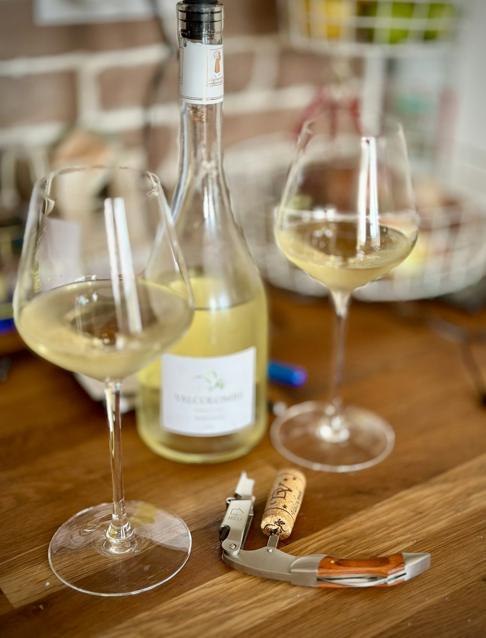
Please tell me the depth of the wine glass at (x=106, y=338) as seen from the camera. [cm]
Somewhere near 53.4 centimetres.
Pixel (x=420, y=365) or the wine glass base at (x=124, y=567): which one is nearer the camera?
The wine glass base at (x=124, y=567) is nearer the lens.
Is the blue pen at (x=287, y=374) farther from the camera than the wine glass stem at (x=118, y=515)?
yes
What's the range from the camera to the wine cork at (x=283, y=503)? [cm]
I'd estimate 61.3 centimetres.
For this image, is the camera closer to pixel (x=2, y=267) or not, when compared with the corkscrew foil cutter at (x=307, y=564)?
no
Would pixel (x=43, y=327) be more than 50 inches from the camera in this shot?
no
